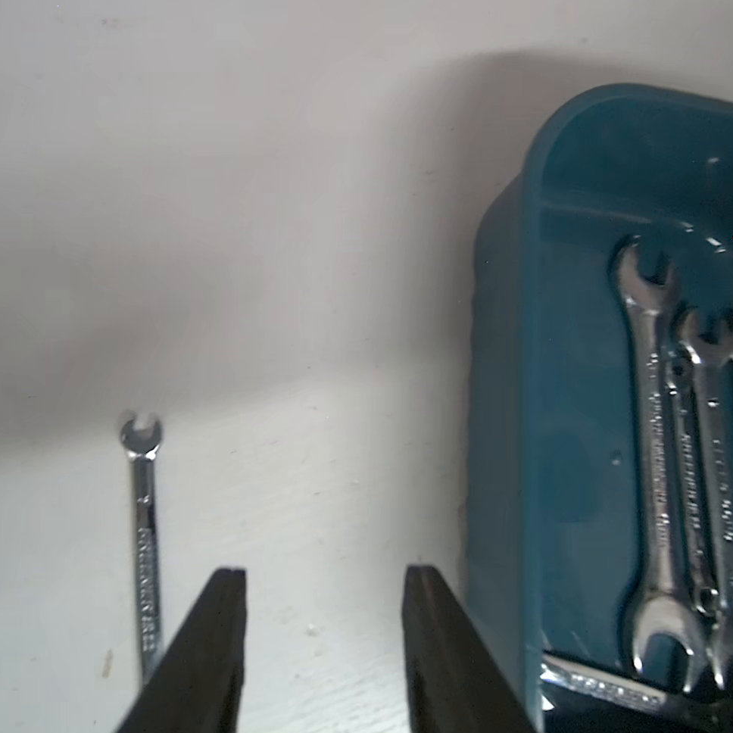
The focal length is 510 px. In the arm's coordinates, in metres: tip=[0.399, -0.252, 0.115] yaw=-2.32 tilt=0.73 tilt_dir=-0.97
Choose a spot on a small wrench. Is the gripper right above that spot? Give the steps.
Small wrench: pixel (146, 538)
Where the gripper would land: (278, 509)
Gap right in the picture ≈ -0.048 m
Gap up in the picture ≈ -0.007 m
Picture right, in the arm's axes = (cos(yaw), sin(yaw)) = (cos(-2.32), sin(-2.32)) = (-0.681, -0.732)
Picture up, in the arm's axes = (-sin(yaw), cos(yaw)) = (0.732, -0.681)
Move = gap right × picture right + gap up × picture up = -0.048 × (-0.681, -0.732) + (-0.007) × (0.732, -0.681) = (0.028, 0.040) m
Target = tip + move = (0.399, -0.252) + (0.028, 0.040) = (0.427, -0.212) m
Length of the move = √(0.028² + 0.040²) = 0.049 m
Lined up (within 0.02 m)? 0.049 ≥ 0.02, so no
